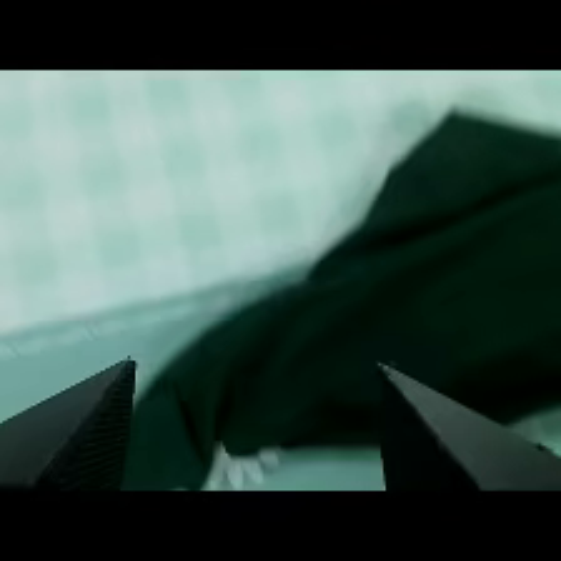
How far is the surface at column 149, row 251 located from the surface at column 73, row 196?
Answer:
~9.1 cm
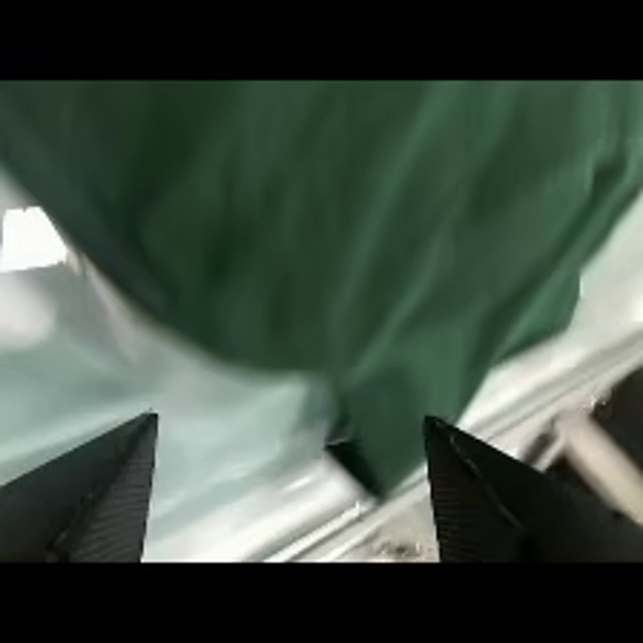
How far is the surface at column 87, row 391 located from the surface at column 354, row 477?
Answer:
~18.5 cm
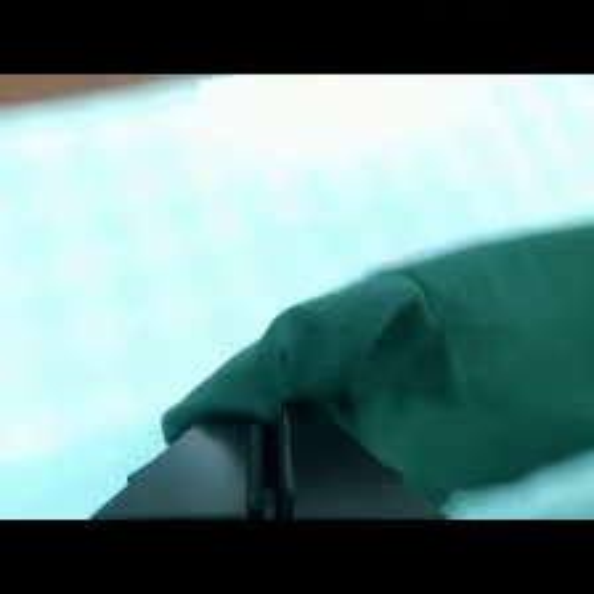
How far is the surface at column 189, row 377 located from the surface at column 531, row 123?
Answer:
~56.1 cm
